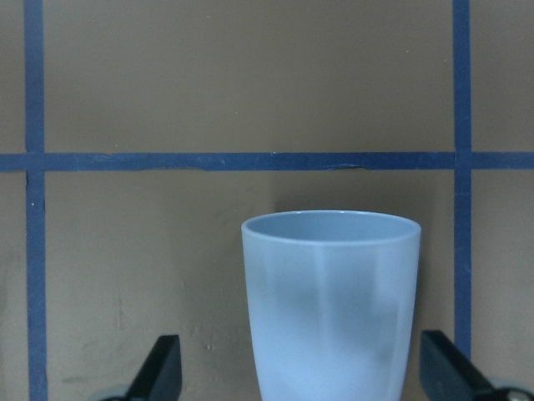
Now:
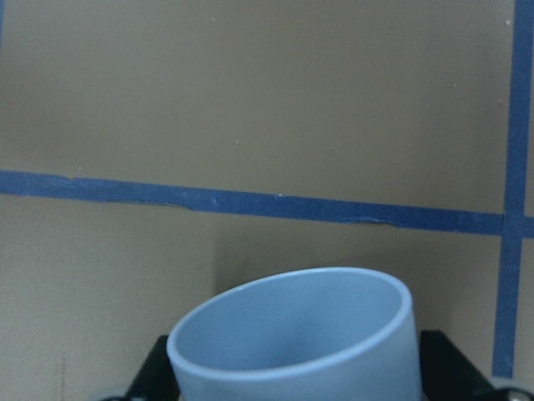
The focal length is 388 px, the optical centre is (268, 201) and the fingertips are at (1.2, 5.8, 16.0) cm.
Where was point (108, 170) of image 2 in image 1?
[139, 145]
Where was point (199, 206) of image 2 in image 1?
[212, 167]
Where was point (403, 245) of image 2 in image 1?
[375, 183]
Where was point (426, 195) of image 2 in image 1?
[391, 142]
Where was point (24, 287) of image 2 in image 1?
[84, 241]
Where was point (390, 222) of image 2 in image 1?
[363, 166]
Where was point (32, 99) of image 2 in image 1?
[72, 96]
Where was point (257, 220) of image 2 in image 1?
[258, 174]
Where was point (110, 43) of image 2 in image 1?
[128, 44]
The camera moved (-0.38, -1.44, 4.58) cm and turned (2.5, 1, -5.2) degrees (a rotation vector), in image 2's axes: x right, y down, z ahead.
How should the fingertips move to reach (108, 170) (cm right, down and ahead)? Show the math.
In image 1: (139, 145)
Lens distortion: small
With the camera's turn undone = (139, 145) rotated by (-2.5, -1, 5.2) degrees = (137, 150)
Parallax in x = 137 - 108 = 29 px
Pixels from centre = 137 - 268 = -131 px
Depth = (focal length · move right - pixels from centre · move ahead) / parallax = (388 · (-0.38) - (-131) · 4.58) / 29 = (-147.44 - (-599.98)) / 29 = 452.54 / 29 = 15.6 cm
Right of the camera = (x - centre x) · depth / focal length = (108 - 268) · 15.6 / 388 = -6.4 cm
Down from the camera = (y - centre y) · depth / focal length = (170 - 201) · 15.6 / 388 = -1.2 cm
From the fingertips = (right, down, depth) - fingertips = (-6.4, -1.2, 15.6) - (1.2, 5.8, 16.0) = (-7.6, -7.0, -0.4) cm
Between the fingers? no
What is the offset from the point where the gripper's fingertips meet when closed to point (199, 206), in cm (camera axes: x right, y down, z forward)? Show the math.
In image 1: (212, 167)
Lens distortion: small
With the camera's turn undone = (212, 167) rotated by (-2.5, -1, 5.2) degrees = (208, 179)
Parallax in y = 179 - 206 = -27 px
Pixels from centre = 179 - 201 = -22 px
Depth = (focal length · move down - pixels from centre · move ahead) / parallax = (388 · (-1.44) - (-22) · 4.58) / (-27) = (-558.72 - (-100.76)) / (-27) = -457.96 / (-27) = 17.0 cm
Right of the camera = (x - centre x) · depth / focal length = (199 - 268) · 17.0 / 388 = -3.0 cm
Down from the camera = (y - centre y) · depth / focal length = (206 - 201) · 17.0 / 388 = 0.2 cm
From the fingertips = (right, down, depth) - fingertips = (-3.0, 0.2, 17.0) - (1.2, 5.8, 16.0) = (-4.2, -5.6, 1.0) cm
Between the fingers? no
